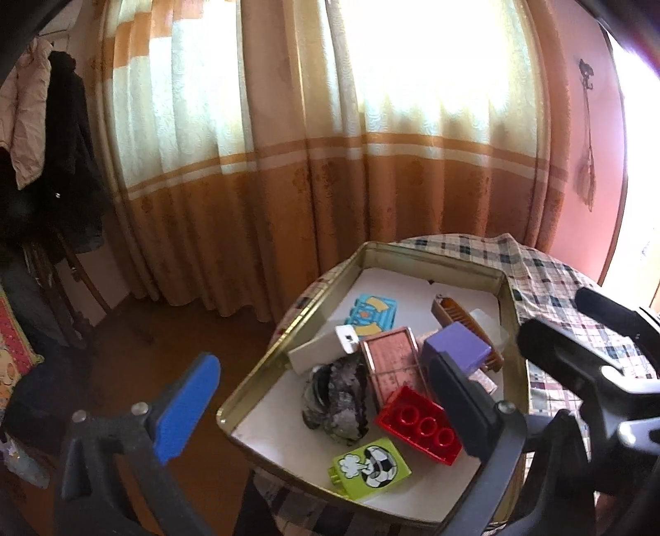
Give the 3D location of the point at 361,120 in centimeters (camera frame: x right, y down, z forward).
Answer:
(10.5, -44.3, 58.4)

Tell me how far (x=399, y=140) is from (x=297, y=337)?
0.627 m

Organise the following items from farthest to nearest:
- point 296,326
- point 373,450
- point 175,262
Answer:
point 175,262
point 296,326
point 373,450

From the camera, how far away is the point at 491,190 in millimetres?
590

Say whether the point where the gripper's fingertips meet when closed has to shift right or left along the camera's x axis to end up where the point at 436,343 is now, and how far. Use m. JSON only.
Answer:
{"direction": "right", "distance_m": 0.079}

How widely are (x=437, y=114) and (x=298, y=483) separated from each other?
0.748m

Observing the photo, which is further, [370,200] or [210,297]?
[210,297]

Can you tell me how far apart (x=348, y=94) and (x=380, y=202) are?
1.071 feet

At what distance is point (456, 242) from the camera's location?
0.419 metres

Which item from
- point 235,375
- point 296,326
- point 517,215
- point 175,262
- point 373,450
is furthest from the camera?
point 175,262

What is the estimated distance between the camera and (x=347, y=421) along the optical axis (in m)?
0.150

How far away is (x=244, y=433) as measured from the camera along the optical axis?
6.20 inches

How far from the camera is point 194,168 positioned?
0.791 meters

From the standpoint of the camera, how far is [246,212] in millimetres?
825

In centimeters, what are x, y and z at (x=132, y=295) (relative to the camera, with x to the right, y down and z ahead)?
(-132.2, 9.5, 138.7)

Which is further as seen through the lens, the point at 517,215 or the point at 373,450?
the point at 517,215

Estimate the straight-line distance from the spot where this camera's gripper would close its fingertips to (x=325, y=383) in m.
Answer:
0.056

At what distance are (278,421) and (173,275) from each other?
1.227 metres

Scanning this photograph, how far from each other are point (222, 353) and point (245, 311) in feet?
0.868

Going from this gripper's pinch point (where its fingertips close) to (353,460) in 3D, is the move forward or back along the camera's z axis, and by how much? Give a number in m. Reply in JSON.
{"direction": "back", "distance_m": 0.018}

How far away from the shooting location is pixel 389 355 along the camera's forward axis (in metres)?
0.180

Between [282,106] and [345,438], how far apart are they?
2.382ft

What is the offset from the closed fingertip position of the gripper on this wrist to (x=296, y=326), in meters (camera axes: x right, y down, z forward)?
(-0.022, 0.004, 0.084)

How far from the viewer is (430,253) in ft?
1.008

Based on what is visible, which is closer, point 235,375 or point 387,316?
point 387,316

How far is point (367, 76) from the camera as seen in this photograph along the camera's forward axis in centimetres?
49.6

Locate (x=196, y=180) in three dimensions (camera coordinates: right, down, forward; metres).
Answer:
(-0.481, -0.385, 0.818)
